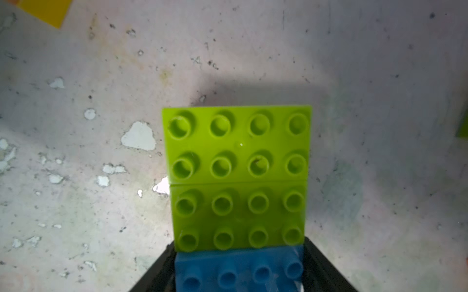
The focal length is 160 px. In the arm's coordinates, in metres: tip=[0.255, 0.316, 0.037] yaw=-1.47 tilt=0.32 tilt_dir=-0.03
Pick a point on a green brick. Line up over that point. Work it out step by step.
Green brick: pixel (205, 230)
Spot straight below the gripper: (237, 244)
Gap right in the picture ≈ -0.016 m
Gap up in the picture ≈ 0.019 m
Picture right, in the arm's axes = (cos(yaw), sin(yaw)) = (cos(-1.47), sin(-1.47)) = (0.101, -0.995)
Picture up, in the arm's axes = (-sin(yaw), cos(yaw)) = (0.995, 0.101)
Move = gap right * picture right + gap up * picture up = -0.016 * (0.101, -0.995) + 0.019 * (0.995, 0.101) = (0.017, 0.018) m
Target = tip + move = (0.255, 0.316) + (0.017, 0.018) = (0.272, 0.334) m
Length of the move = sqrt(0.017^2 + 0.018^2) = 0.025 m
Lined up before the move (within 0.02 m)? 0.025 >= 0.02, so no
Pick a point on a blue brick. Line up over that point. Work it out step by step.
Blue brick: pixel (264, 270)
Spot straight below the gripper: (237, 244)
Gap right in the picture ≈ 0.012 m
Gap up in the picture ≈ 0.000 m
Picture right, in the arm's axes = (cos(yaw), sin(yaw)) = (cos(-1.47), sin(-1.47)) = (0.101, -0.995)
Picture up, in the arm's axes = (-sin(yaw), cos(yaw)) = (0.995, 0.101)
Move = gap right * picture right + gap up * picture up = 0.012 * (0.101, -0.995) + 0.000 * (0.995, 0.101) = (0.001, -0.012) m
Target = tip + move = (0.255, 0.316) + (0.001, -0.012) = (0.256, 0.304) m
Length of the move = sqrt(0.001^2 + (-0.012)^2) = 0.012 m
Lined up before the move (within 0.02 m)? 0.012 < 0.02, so yes
